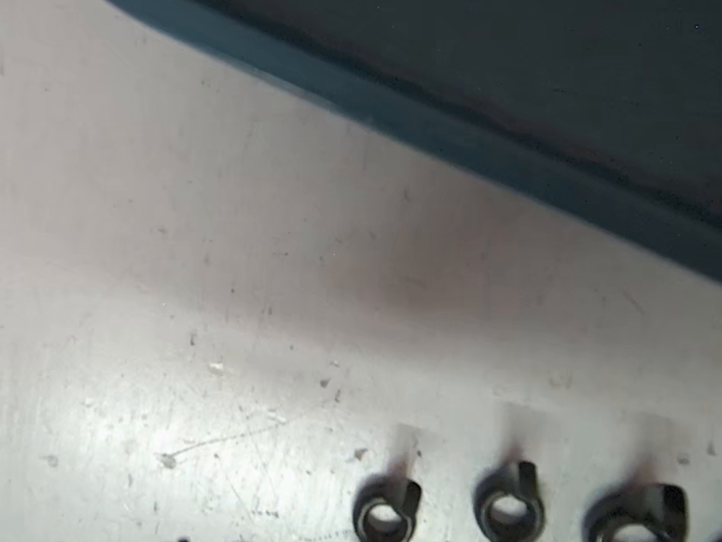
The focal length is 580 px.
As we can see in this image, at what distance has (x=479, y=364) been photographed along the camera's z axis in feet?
0.535

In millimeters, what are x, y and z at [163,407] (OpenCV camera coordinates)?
(-59, 38, 164)

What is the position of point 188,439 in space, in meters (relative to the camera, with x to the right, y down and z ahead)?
(-0.052, 0.047, 0.166)

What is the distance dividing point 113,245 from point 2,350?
0.051m

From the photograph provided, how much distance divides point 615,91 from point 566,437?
0.080 m

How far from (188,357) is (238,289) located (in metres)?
0.024

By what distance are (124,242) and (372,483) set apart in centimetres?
9.4

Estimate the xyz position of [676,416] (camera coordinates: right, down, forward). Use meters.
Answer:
(0.073, 0.032, 0.165)

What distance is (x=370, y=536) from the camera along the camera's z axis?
0.540 feet

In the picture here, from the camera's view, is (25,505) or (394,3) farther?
(25,505)

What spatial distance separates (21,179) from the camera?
15.4 centimetres

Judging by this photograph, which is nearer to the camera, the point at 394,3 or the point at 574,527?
the point at 394,3

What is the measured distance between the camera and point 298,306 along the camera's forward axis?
0.160 m

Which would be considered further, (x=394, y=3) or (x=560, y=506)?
(x=560, y=506)

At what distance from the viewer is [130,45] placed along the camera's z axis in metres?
0.149

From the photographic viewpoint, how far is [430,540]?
6.71 inches

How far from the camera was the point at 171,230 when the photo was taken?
0.157 meters

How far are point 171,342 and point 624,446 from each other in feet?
0.394

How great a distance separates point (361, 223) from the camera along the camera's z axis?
0.157 metres

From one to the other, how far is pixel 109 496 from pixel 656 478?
14.9 centimetres

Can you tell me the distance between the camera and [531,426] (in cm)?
16.6
